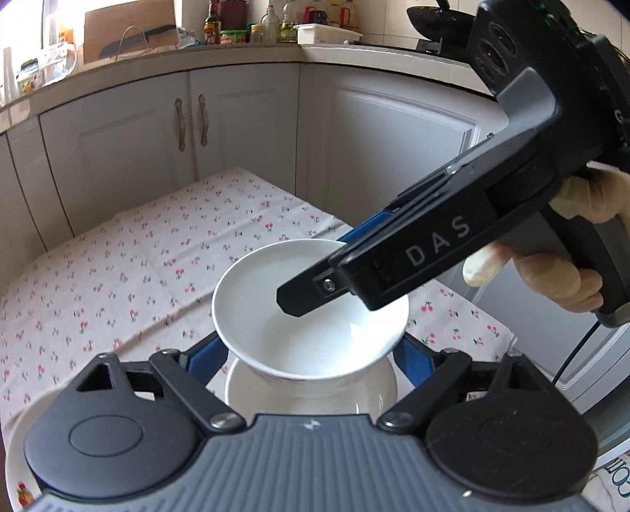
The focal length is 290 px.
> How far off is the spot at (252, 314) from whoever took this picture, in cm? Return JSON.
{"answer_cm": 16.5}
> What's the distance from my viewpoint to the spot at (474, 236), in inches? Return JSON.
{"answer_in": 2.8}
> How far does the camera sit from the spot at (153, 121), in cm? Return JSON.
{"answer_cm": 57.4}
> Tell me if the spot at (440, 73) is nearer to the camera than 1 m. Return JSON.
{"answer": true}
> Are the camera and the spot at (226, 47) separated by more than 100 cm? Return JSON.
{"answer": false}
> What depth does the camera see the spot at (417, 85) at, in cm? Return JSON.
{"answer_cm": 57.5}
